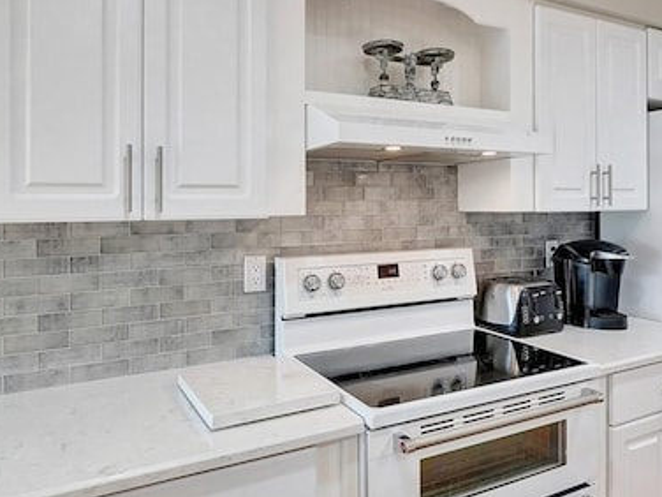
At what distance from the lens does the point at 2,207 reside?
132 centimetres

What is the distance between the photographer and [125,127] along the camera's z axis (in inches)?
56.2

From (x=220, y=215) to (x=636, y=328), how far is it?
1.65m

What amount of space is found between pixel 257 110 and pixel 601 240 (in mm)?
1729

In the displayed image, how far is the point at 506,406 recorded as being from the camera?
1.52 metres

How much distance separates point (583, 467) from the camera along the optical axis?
5.45ft

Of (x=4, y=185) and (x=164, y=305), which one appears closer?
(x=4, y=185)

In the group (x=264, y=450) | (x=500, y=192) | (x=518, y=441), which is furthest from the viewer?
(x=500, y=192)

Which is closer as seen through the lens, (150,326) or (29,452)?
(29,452)

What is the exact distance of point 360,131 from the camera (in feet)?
5.00

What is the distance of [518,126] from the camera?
6.58 ft

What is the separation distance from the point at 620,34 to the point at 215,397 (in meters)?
2.01

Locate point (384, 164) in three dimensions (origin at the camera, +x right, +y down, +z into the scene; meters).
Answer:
(0.20, -0.30, 2.10)

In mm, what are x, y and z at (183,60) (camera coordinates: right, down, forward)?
(-363, -467, 1484)

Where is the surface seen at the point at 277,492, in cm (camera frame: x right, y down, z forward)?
(-11, 53, 126)

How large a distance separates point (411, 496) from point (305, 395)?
36cm

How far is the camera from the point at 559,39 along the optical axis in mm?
2064

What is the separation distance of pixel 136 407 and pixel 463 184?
1412mm

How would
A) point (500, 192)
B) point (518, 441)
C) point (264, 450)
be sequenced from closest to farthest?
point (264, 450) → point (518, 441) → point (500, 192)

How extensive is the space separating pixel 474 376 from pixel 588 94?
1221 mm

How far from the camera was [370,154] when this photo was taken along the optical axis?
1870 millimetres

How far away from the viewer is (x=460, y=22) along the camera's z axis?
219 centimetres
